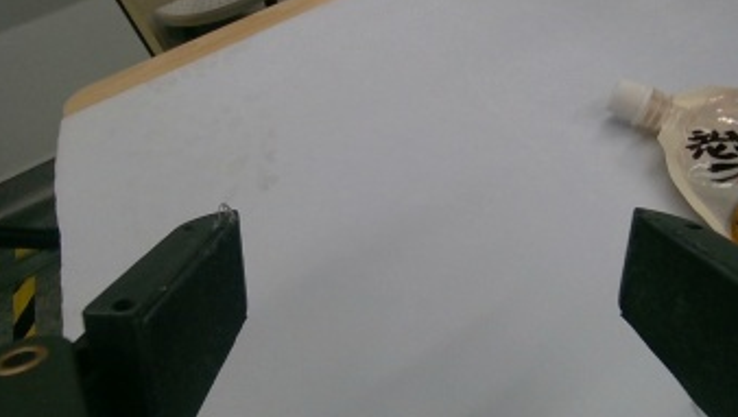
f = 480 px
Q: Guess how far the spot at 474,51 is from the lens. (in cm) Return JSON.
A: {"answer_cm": 31.7}
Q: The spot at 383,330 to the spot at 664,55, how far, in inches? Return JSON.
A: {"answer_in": 9.1}
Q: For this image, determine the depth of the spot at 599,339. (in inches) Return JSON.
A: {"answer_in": 6.9}
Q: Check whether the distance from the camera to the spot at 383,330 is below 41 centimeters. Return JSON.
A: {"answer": true}
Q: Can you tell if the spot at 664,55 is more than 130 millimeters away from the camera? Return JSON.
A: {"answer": true}
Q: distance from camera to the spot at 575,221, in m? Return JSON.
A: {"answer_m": 0.212}
